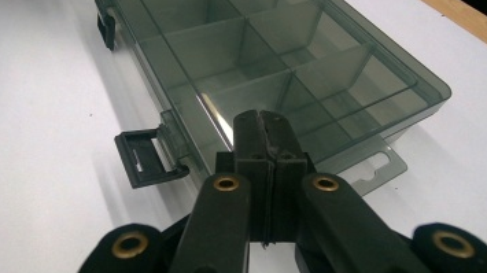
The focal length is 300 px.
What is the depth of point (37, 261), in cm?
12.5
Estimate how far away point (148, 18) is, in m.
0.160
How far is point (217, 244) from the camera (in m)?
0.053
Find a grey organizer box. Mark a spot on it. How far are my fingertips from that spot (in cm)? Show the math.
Where the fingertips would meet: pixel (256, 135), depth ≈ 11.2 cm
Grey organizer box: pixel (246, 39), depth ≈ 18.3 cm
Forward = object depth − fingertip depth = 18.3 − 11.2 = 7.1 cm
Right of the fingertips ≈ -0.1 cm
Down from the fingertips ≈ -5.5 cm
Distance = √(forward² + right² + down²) = √(7.1² + (-0.1)² + (-5.5)²) = 9.0 cm
